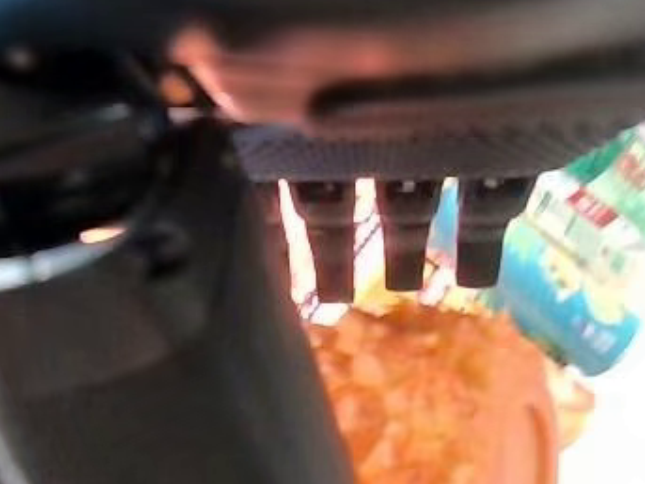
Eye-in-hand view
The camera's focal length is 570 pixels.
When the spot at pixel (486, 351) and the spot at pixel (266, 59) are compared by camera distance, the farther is the spot at pixel (486, 351).
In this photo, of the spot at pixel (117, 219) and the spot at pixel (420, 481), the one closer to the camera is the spot at pixel (117, 219).
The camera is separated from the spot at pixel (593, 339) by 37.5 centimetres.
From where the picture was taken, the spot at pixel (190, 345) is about 5.5 centimetres away.
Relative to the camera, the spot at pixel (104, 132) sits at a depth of 5.4 centimetres.
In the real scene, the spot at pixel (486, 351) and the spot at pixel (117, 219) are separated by 6.8 centimetres, point to point.
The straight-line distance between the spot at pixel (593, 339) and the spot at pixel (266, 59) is 38.1 centimetres.
